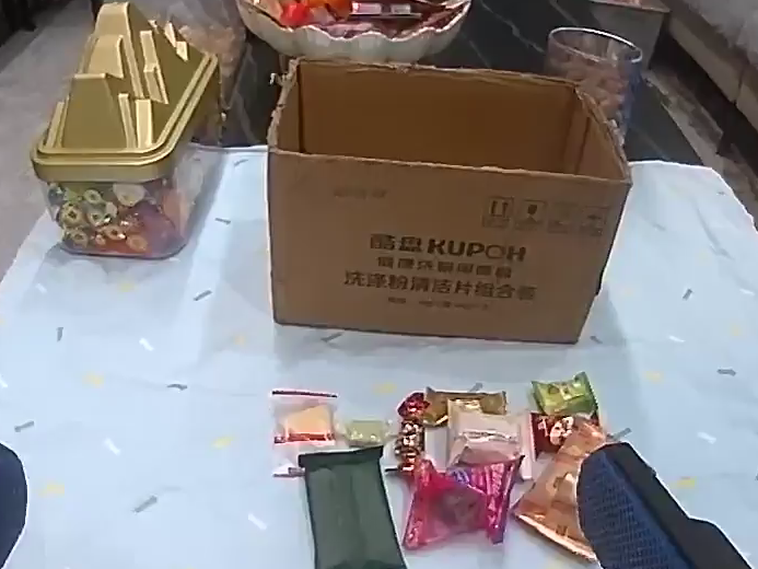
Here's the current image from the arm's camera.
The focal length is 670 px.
Question: If you covered the left half of this photo with your hand, would most of the gold-lidded candy tub located at 124,158 still be visible?
Answer: No.

Question: Which edge of the photo, right or left, is the cloth located at 160,567 nearer to?
Answer: Left.

